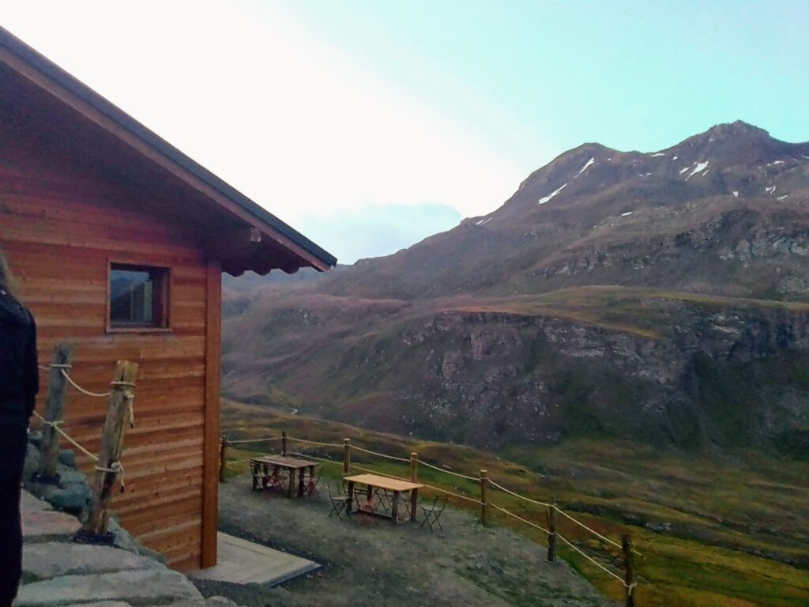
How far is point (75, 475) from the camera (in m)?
6.918
